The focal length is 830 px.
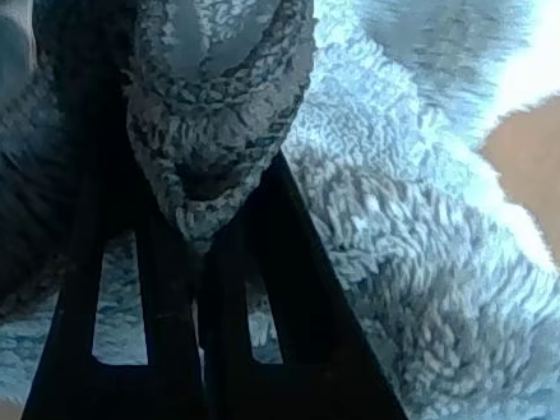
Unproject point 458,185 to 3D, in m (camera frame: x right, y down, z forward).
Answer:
(0.029, -0.004, 0.148)

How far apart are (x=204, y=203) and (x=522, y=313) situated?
6.4cm

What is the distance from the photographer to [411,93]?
0.474ft

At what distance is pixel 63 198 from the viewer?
119 millimetres

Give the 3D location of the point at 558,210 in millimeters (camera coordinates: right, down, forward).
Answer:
(51, -1, 170)

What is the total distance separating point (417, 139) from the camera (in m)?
0.144

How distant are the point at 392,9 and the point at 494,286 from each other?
0.047 meters

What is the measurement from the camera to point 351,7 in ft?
0.444

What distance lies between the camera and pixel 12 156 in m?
0.114

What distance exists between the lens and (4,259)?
0.399ft

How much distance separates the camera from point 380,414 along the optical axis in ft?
0.276

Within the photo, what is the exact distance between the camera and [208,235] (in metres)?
0.105

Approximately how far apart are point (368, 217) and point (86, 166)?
0.149 feet

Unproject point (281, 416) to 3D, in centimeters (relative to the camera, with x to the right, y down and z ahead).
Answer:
(0.0, 1.9, 8.2)

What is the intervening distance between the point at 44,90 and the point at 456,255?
0.071 metres

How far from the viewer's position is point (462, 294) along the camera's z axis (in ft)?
0.461
